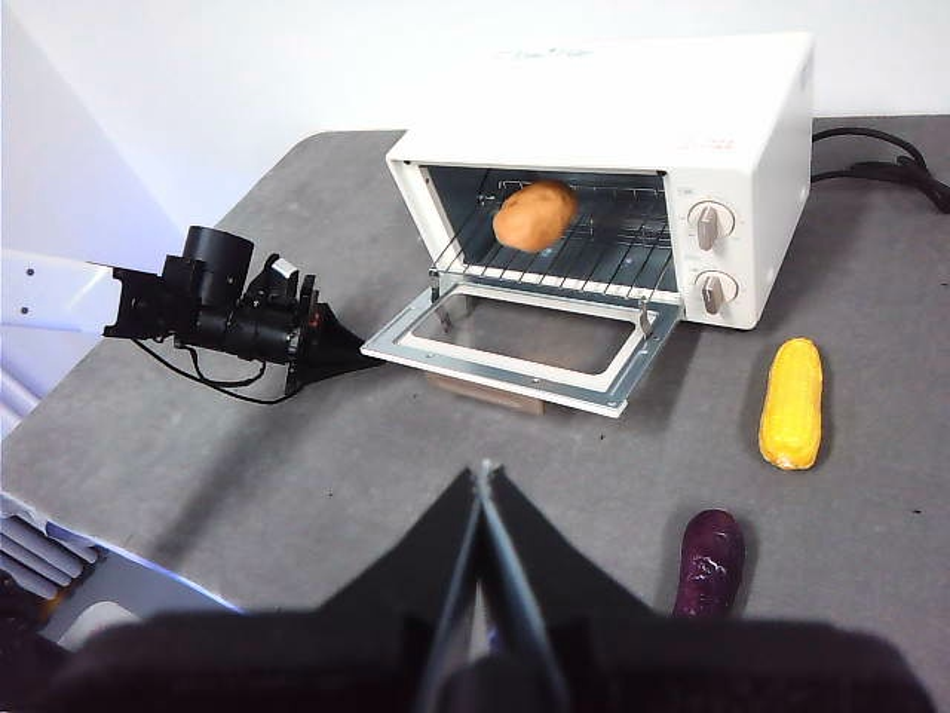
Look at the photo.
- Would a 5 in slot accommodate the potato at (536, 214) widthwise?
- yes
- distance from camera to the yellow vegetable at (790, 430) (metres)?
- I'd estimate 0.528 m.
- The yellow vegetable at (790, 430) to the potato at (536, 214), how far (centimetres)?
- I'd say 29.7 cm.
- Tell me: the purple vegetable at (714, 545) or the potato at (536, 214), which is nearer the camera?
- The purple vegetable, it seems.
